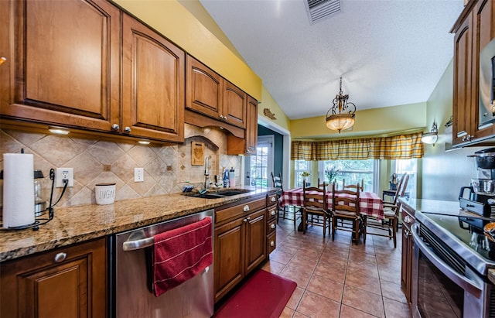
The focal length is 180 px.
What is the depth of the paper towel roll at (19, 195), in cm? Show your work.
Opposite edges: (19, 153), (18, 226)
Physical size ≈ 31.3 cm
Apparent size = √((19 - 18)² + (226 - 153)²) = 73 px
Distance from the camera = focal length × physical size / apparent size = 180 × 31.3 / 73 = 77.2 cm
